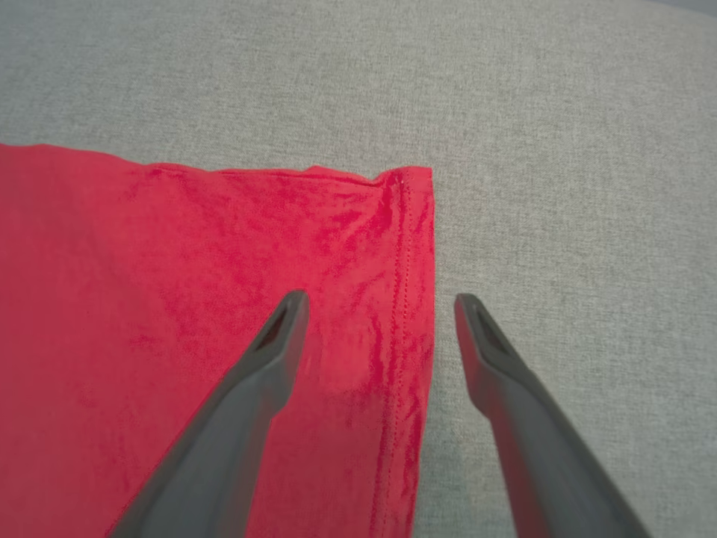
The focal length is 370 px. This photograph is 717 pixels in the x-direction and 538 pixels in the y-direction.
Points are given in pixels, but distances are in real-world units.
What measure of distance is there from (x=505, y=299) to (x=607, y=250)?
0.06 metres

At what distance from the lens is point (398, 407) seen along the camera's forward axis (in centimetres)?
15.0

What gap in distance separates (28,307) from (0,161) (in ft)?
0.26

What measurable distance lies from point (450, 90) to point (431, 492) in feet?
0.65

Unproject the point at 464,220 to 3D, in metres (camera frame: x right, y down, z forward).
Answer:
(0.052, -0.023, 0.177)

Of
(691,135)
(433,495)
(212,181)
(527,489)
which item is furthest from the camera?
(691,135)

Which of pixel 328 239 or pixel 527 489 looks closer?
pixel 527 489

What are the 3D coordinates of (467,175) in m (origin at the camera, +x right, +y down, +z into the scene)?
(0.055, -0.047, 0.185)

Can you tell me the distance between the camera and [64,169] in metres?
0.17

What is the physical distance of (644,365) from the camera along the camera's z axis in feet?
0.52

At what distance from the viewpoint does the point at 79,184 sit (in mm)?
172

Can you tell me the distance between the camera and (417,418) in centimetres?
14.9

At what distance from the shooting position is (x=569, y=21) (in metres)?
0.23

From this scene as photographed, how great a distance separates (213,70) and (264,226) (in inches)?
4.22

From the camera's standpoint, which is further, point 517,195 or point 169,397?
point 517,195

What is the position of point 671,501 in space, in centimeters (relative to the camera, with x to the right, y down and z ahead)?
(12.9, 9.7, 14.3)

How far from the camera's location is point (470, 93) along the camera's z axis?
0.665 ft

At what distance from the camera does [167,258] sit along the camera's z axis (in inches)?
6.58

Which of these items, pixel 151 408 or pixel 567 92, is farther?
pixel 567 92

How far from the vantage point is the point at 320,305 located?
160mm

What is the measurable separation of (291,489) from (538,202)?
0.561 feet

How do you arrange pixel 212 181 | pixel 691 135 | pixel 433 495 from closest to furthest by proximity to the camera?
pixel 433 495 < pixel 212 181 < pixel 691 135

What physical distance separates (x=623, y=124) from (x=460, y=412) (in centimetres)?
18.3
